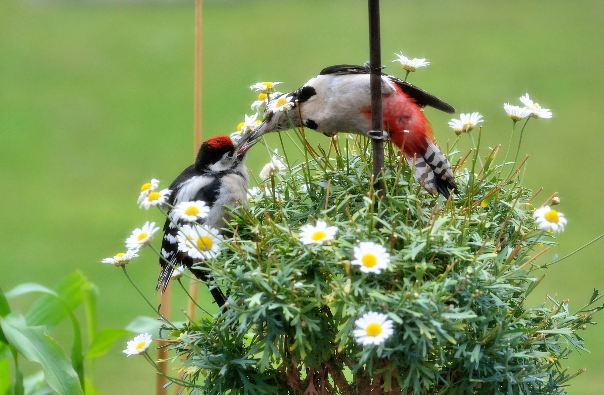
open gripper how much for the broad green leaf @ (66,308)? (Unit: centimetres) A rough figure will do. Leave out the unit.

5

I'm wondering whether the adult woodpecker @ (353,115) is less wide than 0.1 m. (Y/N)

Y

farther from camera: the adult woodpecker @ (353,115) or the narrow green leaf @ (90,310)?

narrow green leaf

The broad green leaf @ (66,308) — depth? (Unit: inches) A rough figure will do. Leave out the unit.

37

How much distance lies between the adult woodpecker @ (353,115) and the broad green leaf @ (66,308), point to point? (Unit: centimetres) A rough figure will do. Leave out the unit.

39

